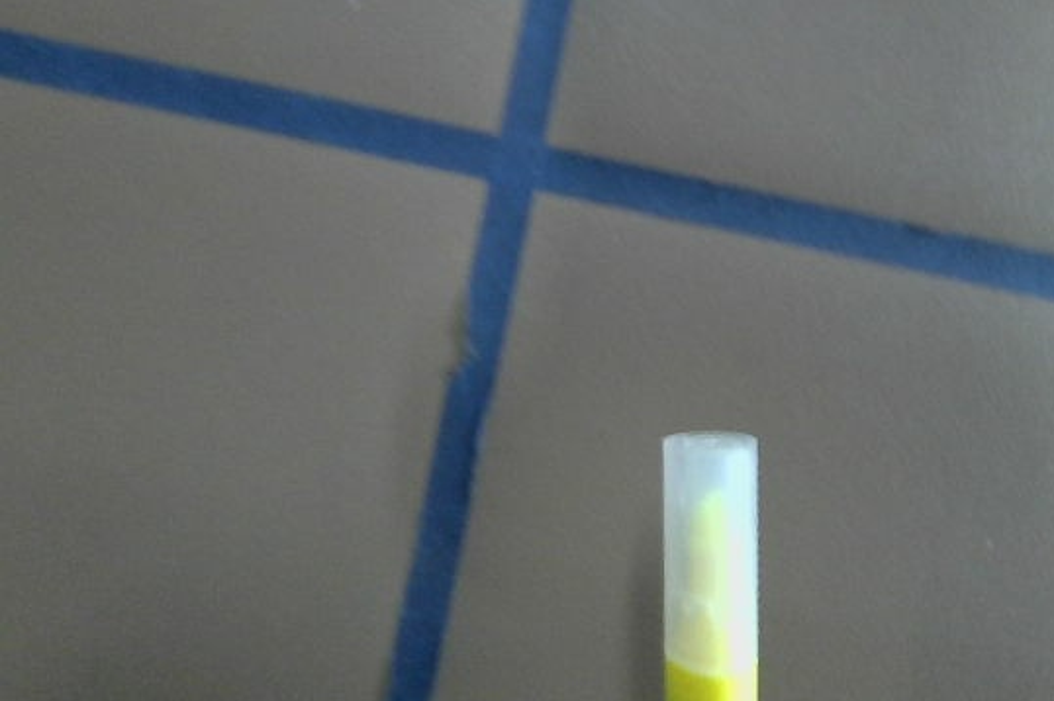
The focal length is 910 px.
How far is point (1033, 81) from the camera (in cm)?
20.4
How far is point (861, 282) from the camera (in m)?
0.199
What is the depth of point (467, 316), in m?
0.193
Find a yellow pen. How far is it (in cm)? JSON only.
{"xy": [708, 465], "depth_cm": 13.8}
